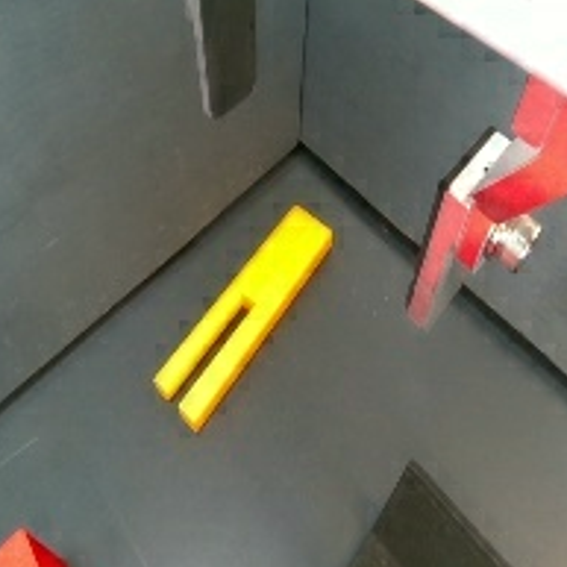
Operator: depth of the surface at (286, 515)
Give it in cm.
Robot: 27.5cm.
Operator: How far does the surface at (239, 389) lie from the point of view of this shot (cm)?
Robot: 31.3cm.
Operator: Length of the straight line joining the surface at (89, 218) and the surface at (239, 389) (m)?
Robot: 0.139m.
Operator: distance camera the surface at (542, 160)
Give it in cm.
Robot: 9.1cm.
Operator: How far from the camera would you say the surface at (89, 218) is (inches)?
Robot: 12.8in.
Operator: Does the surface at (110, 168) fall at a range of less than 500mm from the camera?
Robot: Yes.
